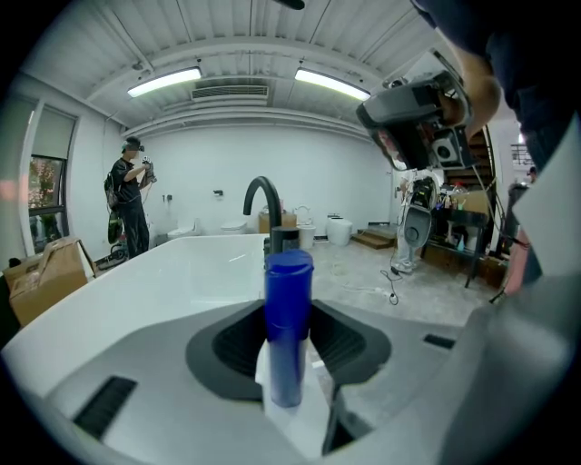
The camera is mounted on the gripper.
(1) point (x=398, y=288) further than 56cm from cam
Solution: yes
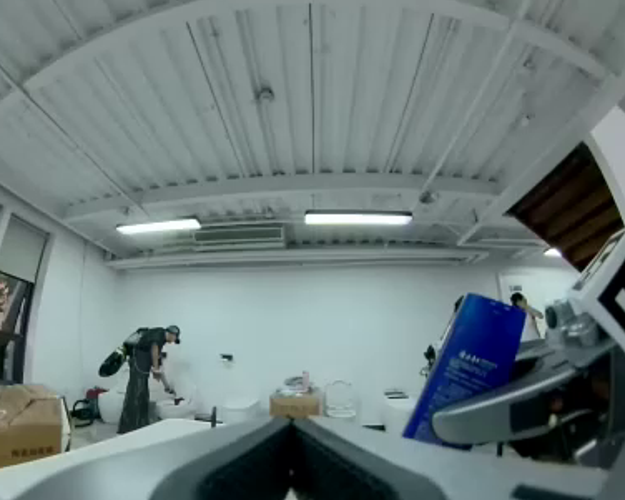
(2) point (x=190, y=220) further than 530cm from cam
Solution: no
